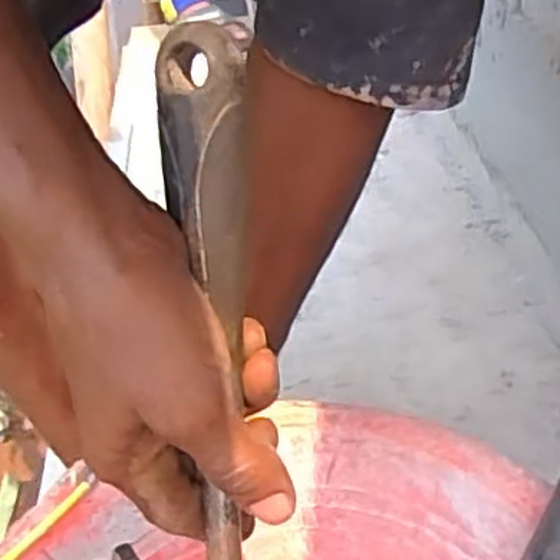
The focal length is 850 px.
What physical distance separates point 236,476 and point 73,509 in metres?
0.17

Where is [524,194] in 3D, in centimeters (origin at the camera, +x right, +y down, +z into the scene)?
(24.9, -8.7, 86.5)

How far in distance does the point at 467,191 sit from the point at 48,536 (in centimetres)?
73.3

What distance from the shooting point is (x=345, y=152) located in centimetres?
46.5

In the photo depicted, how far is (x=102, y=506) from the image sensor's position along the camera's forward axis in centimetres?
41.7

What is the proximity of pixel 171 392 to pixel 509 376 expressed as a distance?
537 mm

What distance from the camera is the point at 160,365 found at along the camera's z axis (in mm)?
253

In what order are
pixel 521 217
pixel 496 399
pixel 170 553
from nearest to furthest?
1. pixel 170 553
2. pixel 496 399
3. pixel 521 217

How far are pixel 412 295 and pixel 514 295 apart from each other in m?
0.10

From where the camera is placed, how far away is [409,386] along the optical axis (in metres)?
0.75

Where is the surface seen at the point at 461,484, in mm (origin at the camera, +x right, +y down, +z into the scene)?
(86, 97, 402)

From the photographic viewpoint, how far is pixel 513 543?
0.39 m

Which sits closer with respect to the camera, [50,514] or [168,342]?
[168,342]

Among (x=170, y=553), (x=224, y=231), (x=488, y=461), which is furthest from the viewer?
(x=170, y=553)

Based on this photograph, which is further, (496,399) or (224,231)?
(496,399)

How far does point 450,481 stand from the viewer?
1.336 feet

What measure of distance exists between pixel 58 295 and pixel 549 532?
0.21 m

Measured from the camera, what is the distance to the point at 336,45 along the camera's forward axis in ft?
1.32

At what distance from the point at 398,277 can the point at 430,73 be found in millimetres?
516

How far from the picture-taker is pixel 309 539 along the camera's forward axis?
463 mm

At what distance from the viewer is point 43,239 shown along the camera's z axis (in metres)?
0.26

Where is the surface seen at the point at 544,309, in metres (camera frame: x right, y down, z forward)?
(0.248, 0.028, 0.798)
